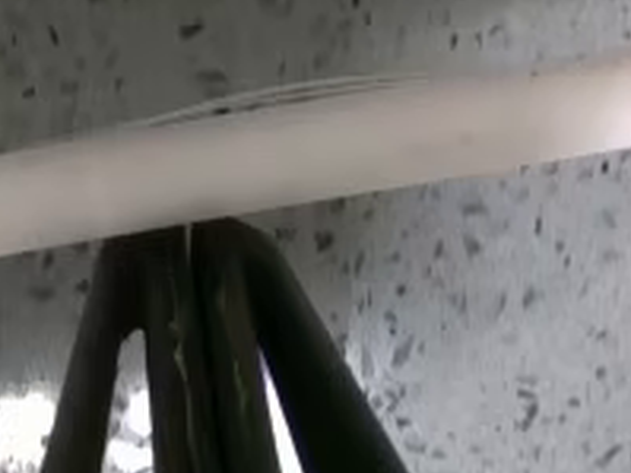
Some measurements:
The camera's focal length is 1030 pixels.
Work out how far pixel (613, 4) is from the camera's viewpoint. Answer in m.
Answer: About 0.156 m
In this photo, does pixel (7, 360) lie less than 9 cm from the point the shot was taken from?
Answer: Nope
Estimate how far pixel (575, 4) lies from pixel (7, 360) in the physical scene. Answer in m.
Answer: About 0.095 m
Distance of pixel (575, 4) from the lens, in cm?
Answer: About 15.4 cm
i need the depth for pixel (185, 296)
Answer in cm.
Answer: About 10.1 cm
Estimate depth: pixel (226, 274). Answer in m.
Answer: About 0.101 m
